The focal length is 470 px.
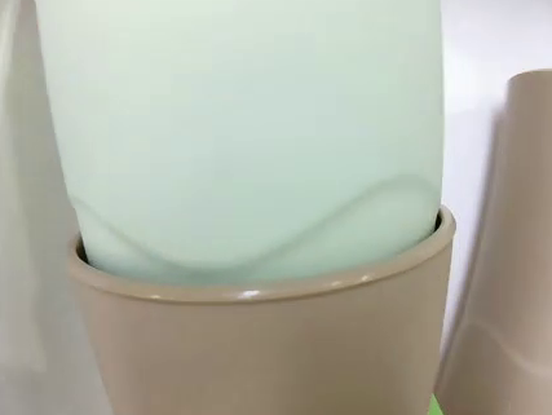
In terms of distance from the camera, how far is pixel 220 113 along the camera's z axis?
0.062 m

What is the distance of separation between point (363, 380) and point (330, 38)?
53 mm

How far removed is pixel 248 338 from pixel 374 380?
2.4cm

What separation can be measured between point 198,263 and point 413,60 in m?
0.046

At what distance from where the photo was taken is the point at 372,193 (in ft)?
0.232

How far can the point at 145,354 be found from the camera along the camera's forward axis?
7.1 centimetres

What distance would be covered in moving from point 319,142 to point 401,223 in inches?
0.82

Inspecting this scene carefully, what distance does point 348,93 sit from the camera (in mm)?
65

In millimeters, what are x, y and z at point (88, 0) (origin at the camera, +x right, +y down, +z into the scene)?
(-27, -31, 61)

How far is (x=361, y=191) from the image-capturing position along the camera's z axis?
0.070 metres

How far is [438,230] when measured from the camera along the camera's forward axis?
0.264 feet

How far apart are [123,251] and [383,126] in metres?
0.045

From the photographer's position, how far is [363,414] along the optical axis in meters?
0.075

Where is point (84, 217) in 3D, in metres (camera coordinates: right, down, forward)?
(-0.033, 0.001, 0.076)

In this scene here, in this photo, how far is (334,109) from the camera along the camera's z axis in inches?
2.54

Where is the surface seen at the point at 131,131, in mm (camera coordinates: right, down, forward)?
(-20, -11, 64)

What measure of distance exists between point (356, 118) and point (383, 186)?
1.2cm

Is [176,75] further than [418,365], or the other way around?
[418,365]

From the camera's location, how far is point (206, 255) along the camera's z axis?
0.222 feet
